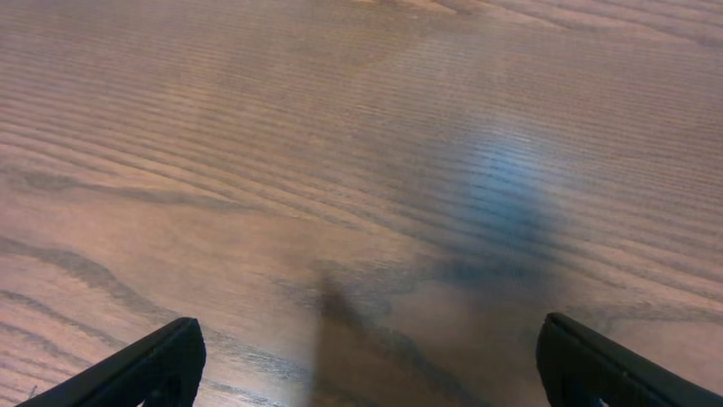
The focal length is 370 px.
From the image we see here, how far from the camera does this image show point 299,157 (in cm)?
21.2

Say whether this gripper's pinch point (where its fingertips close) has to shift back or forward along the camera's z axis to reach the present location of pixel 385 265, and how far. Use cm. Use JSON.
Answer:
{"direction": "forward", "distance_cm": 8.7}

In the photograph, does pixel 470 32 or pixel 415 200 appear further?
pixel 470 32

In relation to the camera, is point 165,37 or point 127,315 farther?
point 165,37

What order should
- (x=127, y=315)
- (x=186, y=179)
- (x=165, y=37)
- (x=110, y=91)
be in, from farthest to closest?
(x=165, y=37), (x=110, y=91), (x=186, y=179), (x=127, y=315)

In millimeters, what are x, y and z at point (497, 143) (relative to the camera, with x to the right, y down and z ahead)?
(77, -35, 211)

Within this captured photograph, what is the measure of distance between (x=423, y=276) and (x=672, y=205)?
0.453ft

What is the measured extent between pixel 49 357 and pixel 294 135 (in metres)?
0.16

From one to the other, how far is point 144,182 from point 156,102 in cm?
6.0

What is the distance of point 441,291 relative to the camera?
17.6cm

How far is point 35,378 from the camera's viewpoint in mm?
166

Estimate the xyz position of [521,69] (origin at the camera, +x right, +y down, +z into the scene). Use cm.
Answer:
(10.2, -8.7, 23.6)

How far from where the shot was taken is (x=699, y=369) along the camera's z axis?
15.6 cm

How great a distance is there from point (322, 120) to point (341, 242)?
8.0 centimetres

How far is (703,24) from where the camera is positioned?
9.74 inches

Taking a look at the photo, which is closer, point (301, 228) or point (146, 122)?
point (301, 228)

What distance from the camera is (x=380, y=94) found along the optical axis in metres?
0.23

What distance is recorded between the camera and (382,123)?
22.1 cm

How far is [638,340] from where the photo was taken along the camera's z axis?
0.16 meters

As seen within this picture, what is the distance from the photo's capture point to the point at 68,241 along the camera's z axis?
0.20m

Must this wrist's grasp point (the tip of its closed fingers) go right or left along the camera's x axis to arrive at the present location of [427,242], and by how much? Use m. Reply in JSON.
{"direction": "right", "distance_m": 0.033}

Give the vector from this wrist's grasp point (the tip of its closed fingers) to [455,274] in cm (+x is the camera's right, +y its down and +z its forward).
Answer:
(4.6, 0.0, 8.4)

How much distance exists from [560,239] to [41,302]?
0.860 feet

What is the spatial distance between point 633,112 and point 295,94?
0.21 metres

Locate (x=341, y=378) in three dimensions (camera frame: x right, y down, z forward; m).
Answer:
(-0.010, 0.076, 0.161)

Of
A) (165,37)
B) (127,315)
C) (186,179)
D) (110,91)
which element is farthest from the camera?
(165,37)

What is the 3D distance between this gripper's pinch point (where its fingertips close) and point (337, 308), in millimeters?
81
